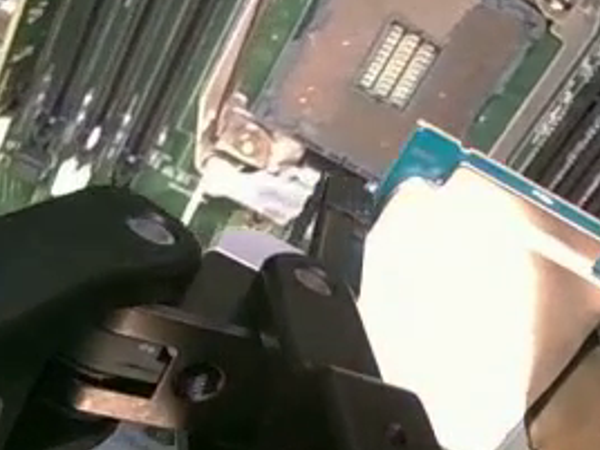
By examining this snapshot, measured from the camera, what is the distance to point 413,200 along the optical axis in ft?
0.443

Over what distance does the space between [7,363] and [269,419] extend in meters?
0.027

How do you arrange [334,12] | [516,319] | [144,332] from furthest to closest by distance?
[334,12] > [516,319] > [144,332]

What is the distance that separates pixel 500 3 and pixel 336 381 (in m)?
0.149

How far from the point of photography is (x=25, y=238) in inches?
3.75

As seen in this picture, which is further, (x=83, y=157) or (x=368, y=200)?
(x=83, y=157)

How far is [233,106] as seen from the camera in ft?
0.759

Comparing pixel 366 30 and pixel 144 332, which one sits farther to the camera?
pixel 366 30

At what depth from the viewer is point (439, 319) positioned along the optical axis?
0.139 metres

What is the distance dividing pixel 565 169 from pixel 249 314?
14.9cm

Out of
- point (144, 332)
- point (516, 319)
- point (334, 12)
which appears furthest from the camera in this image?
point (334, 12)

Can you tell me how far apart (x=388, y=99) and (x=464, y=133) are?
0.86 inches

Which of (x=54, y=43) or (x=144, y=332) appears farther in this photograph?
(x=54, y=43)

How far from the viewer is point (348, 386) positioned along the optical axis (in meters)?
0.089

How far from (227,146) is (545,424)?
12.0cm

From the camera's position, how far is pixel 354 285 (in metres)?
0.121

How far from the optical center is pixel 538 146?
23.2 centimetres

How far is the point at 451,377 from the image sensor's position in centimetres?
14.1

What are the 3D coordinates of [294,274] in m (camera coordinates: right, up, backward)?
(-0.001, -0.006, -0.112)

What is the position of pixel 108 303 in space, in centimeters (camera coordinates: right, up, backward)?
(-2.0, -0.8, -9.6)

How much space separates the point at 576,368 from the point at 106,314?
0.269 feet

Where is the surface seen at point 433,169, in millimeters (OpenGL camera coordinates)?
(20, 8, -134)

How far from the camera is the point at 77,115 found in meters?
0.232
